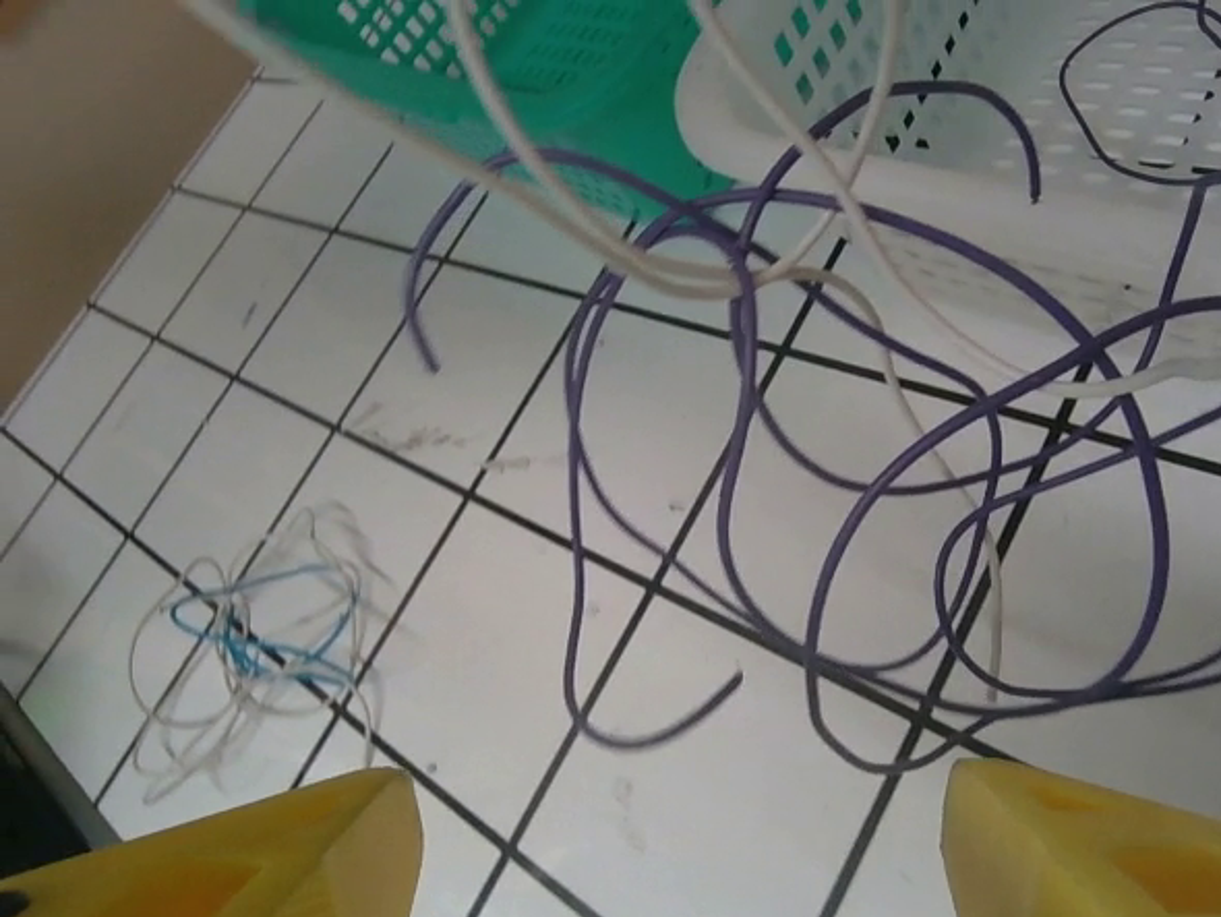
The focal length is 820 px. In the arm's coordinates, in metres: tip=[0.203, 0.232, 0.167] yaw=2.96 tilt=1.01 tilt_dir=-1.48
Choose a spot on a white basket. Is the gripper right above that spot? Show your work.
White basket: at (1162, 94)
Where the gripper would land: (909, 879)
Offset right in the picture ≈ 0.123 m
Offset up in the picture ≈ 0.238 m
Picture right, in the arm's axes = (cos(yaw), sin(yaw)) = (cos(2.96), sin(2.96)) = (-0.984, 0.181)
Picture up, in the arm's axes = (-sin(yaw), cos(yaw)) = (-0.181, -0.984)
Move = offset right · picture right + offset up · picture up = 0.123 · (-0.984, 0.181) + 0.238 · (-0.181, -0.984) = (-0.164, -0.212) m
New position = tip + move = (0.203, 0.232) + (-0.164, -0.212) = (0.039, 0.020) m
Length of the move = √((-0.164)² + (-0.212)²) = 0.268 m
Lined up (within 0.02 m)? 0.268 ≥ 0.02, so no
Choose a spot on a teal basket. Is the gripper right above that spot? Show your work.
Teal basket: at (605, 108)
Where the gripper would land: (909, 879)
Offset right in the picture ≈ -0.040 m
Offset up in the picture ≈ 0.207 m
Picture right, in the arm's axes = (cos(yaw), sin(yaw)) = (cos(2.96), sin(2.96)) = (-0.984, 0.181)
Picture up, in the arm's axes = (-sin(yaw), cos(yaw)) = (-0.181, -0.984)
Move = offset right · picture right + offset up · picture up = -0.040 · (-0.984, 0.181) + 0.207 · (-0.181, -0.984) = (0.002, -0.211) m
New position = tip + move = (0.203, 0.232) + (0.002, -0.211) = (0.205, 0.021) m
Length of the move = √(0.002² + (-0.211)²) = 0.211 m
Lined up (within 0.02 m)? 0.211 ≥ 0.02, so no
